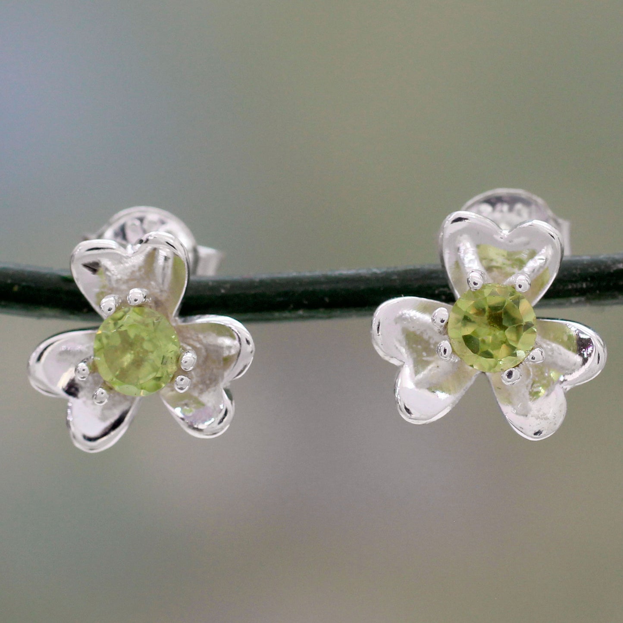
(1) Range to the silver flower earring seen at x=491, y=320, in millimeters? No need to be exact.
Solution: Roughly 47 millimeters
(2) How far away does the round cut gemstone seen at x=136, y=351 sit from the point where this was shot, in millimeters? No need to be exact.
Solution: Roughly 48 millimeters
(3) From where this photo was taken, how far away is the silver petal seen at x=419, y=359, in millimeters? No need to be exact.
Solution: Roughly 48 millimeters
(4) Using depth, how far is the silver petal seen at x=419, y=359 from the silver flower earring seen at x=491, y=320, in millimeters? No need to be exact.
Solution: Roughly 4 millimeters
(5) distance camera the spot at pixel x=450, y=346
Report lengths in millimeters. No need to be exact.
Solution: Roughly 48 millimeters
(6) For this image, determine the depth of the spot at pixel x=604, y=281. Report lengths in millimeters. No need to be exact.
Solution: Roughly 50 millimeters
